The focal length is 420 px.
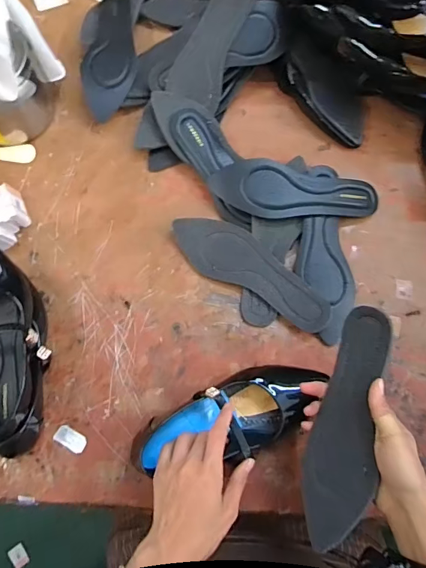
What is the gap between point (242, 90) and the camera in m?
0.644

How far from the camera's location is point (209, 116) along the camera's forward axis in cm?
60.4

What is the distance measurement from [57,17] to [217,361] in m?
0.611

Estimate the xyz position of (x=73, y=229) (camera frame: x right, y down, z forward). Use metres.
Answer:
(-0.196, -0.077, 0.594)

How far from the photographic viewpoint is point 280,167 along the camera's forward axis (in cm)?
57.4

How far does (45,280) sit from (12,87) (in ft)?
0.782

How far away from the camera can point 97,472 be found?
0.512m

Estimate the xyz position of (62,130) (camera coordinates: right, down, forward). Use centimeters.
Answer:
(-22.5, -22.9, 62.9)

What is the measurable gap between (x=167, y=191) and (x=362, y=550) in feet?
1.856

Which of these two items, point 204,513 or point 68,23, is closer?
point 204,513

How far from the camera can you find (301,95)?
2.046ft

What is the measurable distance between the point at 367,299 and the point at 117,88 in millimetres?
459

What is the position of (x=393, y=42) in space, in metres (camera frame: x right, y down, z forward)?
(0.236, -0.316, 0.551)

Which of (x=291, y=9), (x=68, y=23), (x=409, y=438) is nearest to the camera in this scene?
(x=409, y=438)

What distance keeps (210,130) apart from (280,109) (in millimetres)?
123

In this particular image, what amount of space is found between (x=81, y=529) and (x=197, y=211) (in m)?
0.966

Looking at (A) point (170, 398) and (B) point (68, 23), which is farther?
(B) point (68, 23)

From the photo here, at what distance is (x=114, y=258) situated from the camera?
1.893 feet

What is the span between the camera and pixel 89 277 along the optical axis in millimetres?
572

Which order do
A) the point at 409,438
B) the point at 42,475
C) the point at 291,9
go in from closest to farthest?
the point at 409,438, the point at 42,475, the point at 291,9

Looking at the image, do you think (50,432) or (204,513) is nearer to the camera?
(204,513)

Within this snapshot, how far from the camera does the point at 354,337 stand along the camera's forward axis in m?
0.442

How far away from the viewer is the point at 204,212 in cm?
59.0
